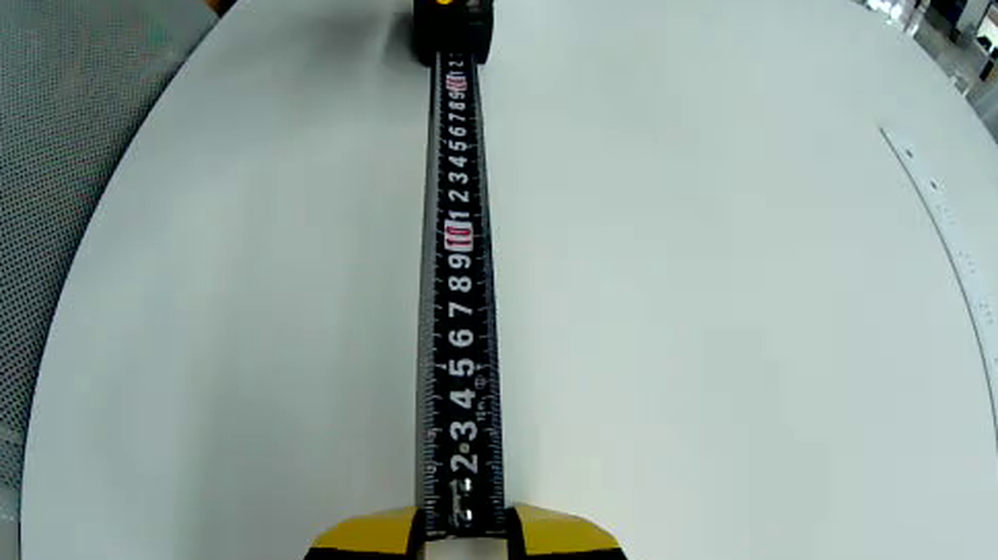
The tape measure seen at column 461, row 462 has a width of 2.3 cm.
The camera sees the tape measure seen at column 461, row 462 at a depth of 11.7 cm.
